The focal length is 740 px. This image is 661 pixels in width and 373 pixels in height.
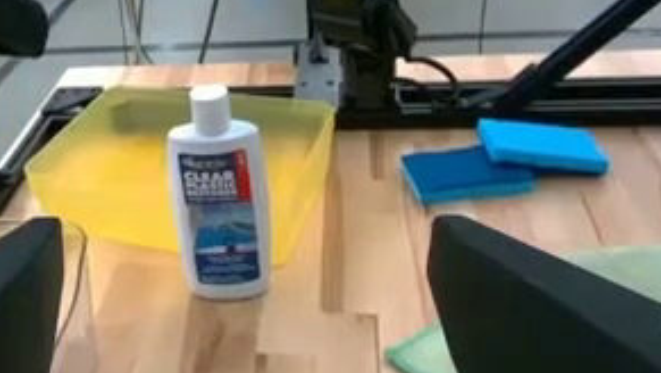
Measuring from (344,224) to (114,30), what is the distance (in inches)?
118.45

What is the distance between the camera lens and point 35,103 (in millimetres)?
2778

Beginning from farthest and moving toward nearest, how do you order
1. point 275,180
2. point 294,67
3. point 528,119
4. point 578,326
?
point 294,67 > point 528,119 > point 275,180 > point 578,326

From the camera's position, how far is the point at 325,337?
56.2cm

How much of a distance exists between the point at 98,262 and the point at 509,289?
1.916ft

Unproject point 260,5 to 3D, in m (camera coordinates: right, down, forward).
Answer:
(-0.331, -0.848, 3.408)

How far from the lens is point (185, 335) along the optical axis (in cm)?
56.0

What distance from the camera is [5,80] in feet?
9.721

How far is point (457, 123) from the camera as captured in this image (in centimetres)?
80.9

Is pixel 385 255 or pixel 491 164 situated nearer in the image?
pixel 385 255

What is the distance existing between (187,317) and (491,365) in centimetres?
50.3

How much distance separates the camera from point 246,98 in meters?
0.768

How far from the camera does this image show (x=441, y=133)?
80.3 centimetres

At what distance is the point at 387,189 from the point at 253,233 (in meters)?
0.194

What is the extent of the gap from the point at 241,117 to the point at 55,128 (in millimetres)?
226

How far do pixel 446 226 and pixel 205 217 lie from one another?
454 mm

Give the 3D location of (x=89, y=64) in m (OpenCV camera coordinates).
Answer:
(-1.048, -0.527, 3.064)

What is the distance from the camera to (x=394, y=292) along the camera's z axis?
606mm

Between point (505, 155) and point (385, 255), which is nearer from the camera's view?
point (385, 255)

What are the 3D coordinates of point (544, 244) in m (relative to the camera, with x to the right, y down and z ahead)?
(0.169, 0.045, 0.652)

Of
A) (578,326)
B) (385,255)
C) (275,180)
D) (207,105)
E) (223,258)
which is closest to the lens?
(578,326)

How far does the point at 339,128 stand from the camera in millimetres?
815

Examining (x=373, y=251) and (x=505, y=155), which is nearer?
(x=373, y=251)
